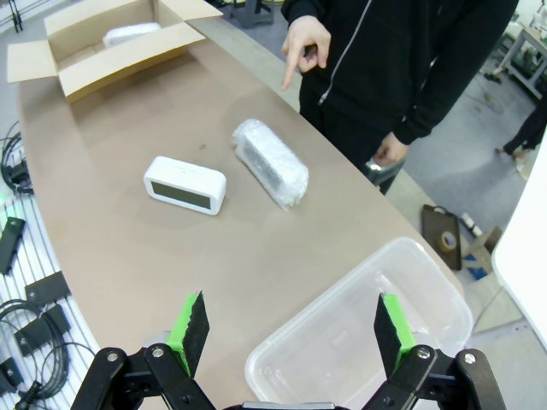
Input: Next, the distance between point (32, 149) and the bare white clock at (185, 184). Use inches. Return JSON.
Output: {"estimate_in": 17.1}
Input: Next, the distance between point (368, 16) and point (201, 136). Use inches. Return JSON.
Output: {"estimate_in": 17.3}
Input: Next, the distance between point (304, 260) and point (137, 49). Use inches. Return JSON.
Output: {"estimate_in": 22.8}
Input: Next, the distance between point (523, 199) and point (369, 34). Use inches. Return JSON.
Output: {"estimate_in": 26.5}
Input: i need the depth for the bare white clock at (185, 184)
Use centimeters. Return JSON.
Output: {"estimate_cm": 48.7}
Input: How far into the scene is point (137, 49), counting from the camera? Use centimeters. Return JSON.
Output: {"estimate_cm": 59.0}
